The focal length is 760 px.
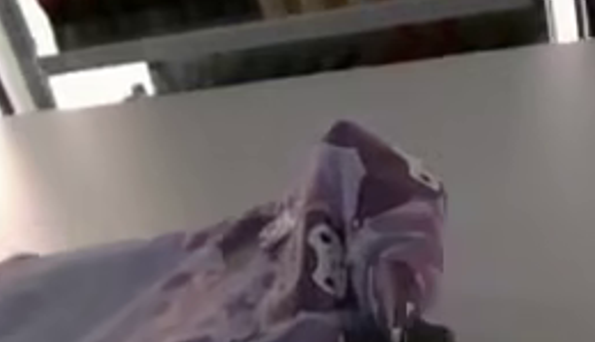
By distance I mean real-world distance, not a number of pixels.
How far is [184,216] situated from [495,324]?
226 mm

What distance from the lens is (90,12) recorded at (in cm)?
136.1

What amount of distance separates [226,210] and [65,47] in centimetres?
106.1

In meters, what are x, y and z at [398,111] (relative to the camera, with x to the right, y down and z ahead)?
(0.069, -0.040, 0.509)

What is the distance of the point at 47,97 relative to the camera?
7.294 feet

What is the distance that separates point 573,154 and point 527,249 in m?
0.087

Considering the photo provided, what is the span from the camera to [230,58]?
1498mm

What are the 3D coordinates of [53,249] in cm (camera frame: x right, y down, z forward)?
(-14.3, 4.7, 47.1)

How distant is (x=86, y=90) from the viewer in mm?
2122

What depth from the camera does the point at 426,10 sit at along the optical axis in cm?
108.0

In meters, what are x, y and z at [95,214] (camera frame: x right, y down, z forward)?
(-0.127, 0.028, 0.500)

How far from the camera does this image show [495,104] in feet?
1.556

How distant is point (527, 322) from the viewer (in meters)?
0.284

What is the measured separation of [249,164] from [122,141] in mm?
157

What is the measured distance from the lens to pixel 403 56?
4.242 feet

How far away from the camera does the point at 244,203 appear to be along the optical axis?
45.4 centimetres
